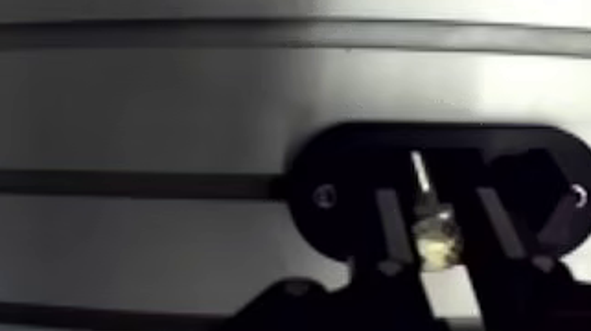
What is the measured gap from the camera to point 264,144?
226 mm

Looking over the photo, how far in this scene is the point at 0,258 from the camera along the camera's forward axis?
0.236m

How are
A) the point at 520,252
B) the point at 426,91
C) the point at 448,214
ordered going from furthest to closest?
the point at 426,91
the point at 448,214
the point at 520,252

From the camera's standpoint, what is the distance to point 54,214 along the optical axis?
0.233m

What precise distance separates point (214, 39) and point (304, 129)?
0.041 metres

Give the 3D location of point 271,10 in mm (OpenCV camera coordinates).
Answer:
(-8, -49, 218)

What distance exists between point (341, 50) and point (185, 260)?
87 mm

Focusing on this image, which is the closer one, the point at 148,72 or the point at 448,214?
the point at 448,214

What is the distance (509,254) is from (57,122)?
0.152 metres

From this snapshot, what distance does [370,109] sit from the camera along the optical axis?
0.223m

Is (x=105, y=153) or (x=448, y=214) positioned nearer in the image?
(x=448, y=214)

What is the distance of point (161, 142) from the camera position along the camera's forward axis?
22.7 cm

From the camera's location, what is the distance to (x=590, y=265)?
23.2cm

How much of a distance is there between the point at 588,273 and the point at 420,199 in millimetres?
86

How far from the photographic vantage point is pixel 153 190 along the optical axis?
23.6 cm

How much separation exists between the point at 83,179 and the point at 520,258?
153 mm

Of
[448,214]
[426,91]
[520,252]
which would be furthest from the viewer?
[426,91]

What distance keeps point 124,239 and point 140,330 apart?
0.115 feet

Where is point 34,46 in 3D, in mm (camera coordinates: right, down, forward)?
(-88, -40, 225)

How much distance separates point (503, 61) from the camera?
219mm

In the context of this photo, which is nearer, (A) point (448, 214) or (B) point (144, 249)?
(A) point (448, 214)

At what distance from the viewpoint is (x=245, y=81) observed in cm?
22.3

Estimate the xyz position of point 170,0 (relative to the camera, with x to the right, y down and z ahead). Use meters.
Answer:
(-0.040, -0.052, 0.218)
